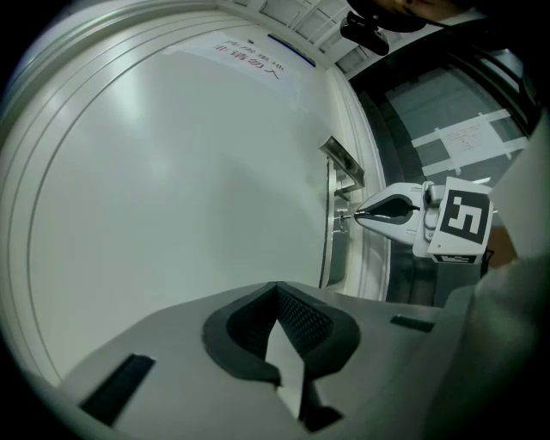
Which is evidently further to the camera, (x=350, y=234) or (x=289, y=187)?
(x=350, y=234)

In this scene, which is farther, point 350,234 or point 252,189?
point 350,234

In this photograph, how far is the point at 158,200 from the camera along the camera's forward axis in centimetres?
10.2

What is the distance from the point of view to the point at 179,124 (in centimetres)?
11.5

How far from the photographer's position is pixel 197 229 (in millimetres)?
121

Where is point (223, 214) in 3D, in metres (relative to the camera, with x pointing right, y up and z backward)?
(-0.059, 0.005, -0.137)

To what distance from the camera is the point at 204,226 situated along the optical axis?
0.125 m

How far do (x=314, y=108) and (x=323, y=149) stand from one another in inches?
9.55

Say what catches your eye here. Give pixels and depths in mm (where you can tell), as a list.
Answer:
- key [346,216]: 248 mm
- plate [330,245]: 217 mm
- paper notice [236,52]

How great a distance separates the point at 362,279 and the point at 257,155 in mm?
306

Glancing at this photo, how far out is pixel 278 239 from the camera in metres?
0.170

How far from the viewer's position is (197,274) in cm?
11.4

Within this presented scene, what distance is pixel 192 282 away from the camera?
11.0 cm

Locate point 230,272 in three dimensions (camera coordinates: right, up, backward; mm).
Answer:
(-50, -59, -132)

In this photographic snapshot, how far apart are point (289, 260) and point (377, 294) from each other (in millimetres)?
260

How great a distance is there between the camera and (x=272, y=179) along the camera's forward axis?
0.178 meters

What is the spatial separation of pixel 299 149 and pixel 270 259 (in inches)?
7.73

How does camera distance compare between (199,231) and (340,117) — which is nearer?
(199,231)
